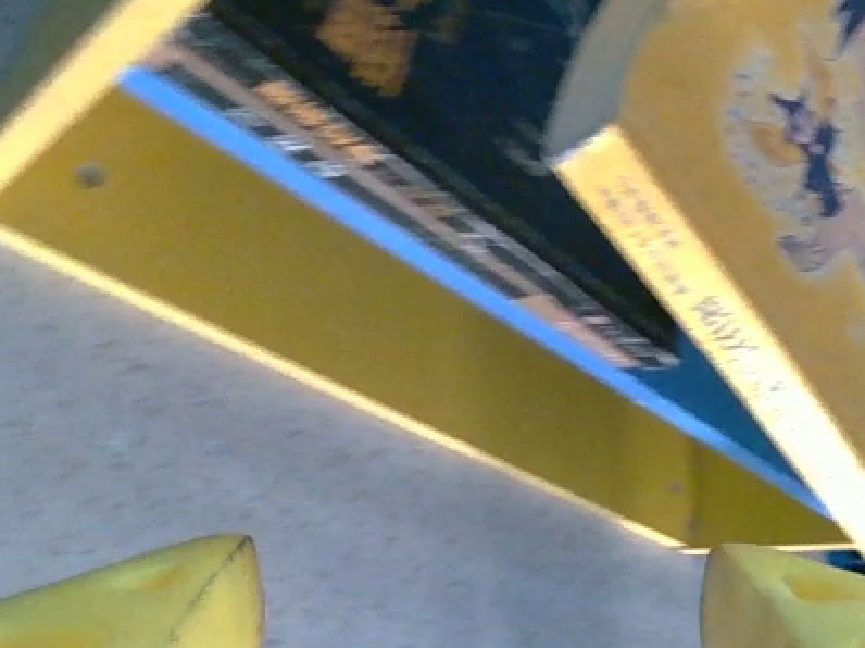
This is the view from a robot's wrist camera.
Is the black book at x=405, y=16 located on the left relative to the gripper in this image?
Yes

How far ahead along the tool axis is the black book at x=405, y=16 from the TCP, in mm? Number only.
189

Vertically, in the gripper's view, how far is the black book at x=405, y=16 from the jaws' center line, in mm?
27 up

